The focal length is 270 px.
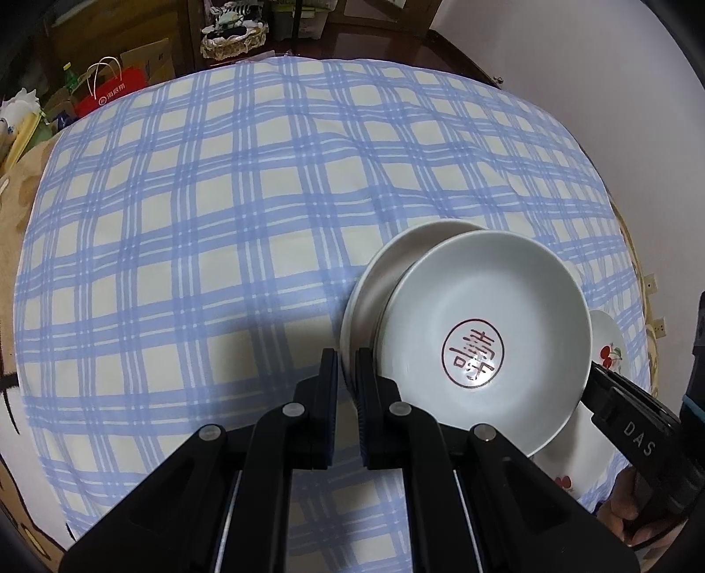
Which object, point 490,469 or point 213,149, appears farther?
point 213,149

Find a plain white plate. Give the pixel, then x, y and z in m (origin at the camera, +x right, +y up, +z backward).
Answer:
(379, 282), at (0.016, 0.003, -0.144)

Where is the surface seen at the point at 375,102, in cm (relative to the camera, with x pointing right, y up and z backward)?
(2.6, 18.6, -22.7)

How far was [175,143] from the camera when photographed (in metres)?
0.178

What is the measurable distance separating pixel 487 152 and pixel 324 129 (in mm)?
176

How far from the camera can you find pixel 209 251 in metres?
0.161

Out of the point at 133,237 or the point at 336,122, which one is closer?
the point at 133,237

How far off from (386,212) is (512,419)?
0.159 metres

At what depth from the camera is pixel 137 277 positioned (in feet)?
0.478

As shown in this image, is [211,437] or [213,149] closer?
[211,437]

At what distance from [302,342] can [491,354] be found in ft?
0.368

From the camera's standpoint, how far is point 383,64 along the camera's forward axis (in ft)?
0.832

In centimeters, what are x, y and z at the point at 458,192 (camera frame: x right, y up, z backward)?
(9.4, 8.2, -21.0)

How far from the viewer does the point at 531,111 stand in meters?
0.309

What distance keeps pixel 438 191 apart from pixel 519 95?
1489 mm

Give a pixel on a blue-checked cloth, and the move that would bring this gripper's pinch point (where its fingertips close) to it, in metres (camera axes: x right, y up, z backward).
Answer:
(220, 220), offset (-0.088, 0.080, -0.037)

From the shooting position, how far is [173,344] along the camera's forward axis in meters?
0.140

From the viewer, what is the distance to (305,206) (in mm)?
178

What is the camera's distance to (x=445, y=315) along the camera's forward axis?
0.463 feet
